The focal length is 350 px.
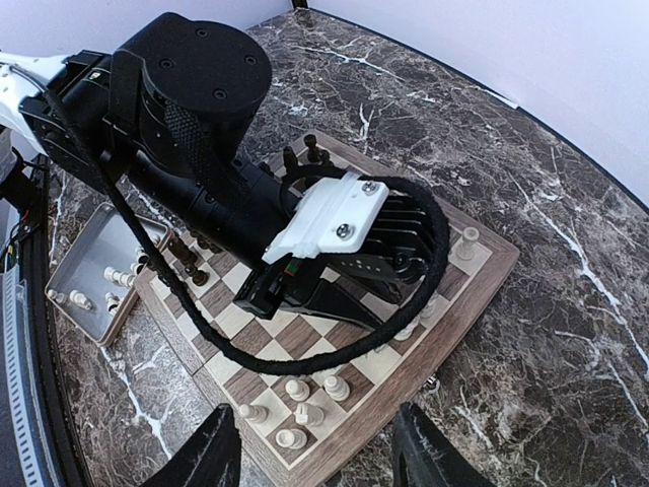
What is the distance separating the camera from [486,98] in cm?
43.5

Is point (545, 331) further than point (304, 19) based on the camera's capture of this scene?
No

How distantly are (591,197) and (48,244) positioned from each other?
792 millimetres

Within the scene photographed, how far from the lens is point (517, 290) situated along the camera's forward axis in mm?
292

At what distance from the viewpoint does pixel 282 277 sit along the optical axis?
191 mm

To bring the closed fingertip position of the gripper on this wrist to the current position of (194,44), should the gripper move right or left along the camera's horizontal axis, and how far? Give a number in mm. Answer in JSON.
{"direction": "left", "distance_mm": 54}

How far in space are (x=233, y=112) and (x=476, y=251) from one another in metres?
0.247

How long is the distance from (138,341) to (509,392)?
375 millimetres

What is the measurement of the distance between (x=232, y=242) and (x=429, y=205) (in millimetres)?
117

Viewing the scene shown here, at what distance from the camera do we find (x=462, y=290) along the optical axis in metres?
0.274

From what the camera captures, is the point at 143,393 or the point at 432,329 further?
the point at 143,393

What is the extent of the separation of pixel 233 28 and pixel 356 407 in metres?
0.259

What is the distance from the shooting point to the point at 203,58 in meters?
0.130

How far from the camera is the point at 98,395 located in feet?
1.032

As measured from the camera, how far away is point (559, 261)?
0.970 feet

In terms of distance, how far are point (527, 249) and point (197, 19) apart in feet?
2.708

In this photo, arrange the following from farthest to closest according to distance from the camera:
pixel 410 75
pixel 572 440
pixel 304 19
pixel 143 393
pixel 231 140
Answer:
pixel 304 19
pixel 410 75
pixel 143 393
pixel 572 440
pixel 231 140

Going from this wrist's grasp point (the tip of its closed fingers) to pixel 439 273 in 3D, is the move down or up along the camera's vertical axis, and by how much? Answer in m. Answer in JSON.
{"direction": "up", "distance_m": 0.041}

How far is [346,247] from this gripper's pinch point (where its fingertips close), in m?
0.070

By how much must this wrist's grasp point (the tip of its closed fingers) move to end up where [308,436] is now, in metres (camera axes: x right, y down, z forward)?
(-0.005, 0.095, 0.145)

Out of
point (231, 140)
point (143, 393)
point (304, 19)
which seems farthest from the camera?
point (304, 19)

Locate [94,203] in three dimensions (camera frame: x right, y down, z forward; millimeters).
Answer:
(-357, -66, 485)

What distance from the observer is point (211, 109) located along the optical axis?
125 millimetres

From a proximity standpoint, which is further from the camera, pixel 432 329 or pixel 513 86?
pixel 513 86

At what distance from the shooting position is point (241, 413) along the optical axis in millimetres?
249

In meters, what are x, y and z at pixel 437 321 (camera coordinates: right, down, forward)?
(0.100, 0.062, 0.266)

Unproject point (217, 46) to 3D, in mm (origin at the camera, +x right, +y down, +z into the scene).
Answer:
(-44, -89, 135)
